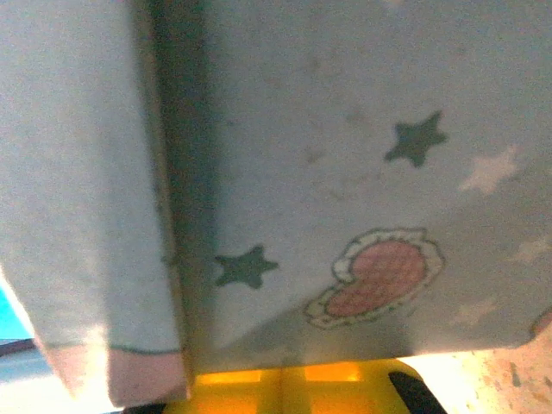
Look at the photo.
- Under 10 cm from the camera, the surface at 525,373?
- Yes
